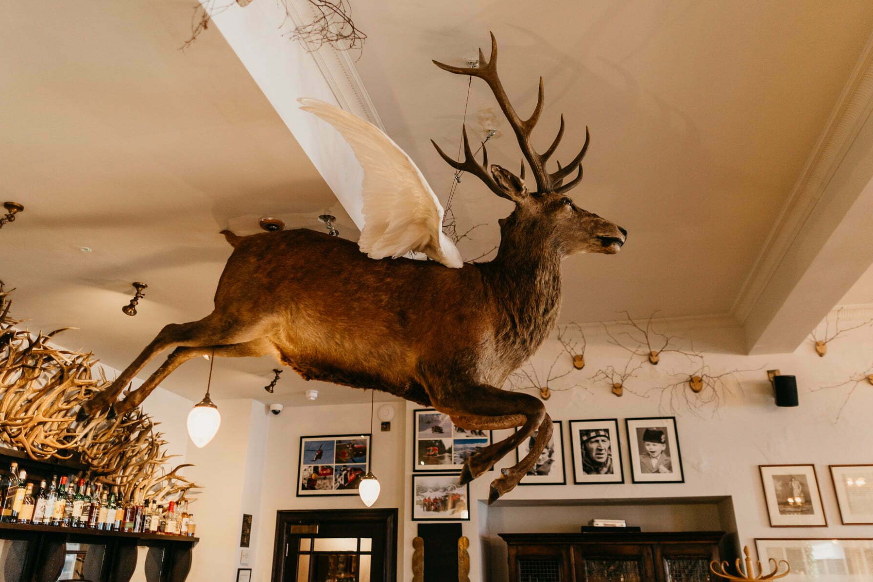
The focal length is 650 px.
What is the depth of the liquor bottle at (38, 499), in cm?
455.5
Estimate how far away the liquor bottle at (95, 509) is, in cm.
504.3
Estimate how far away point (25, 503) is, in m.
4.43
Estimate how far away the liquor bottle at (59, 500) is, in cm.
471.9
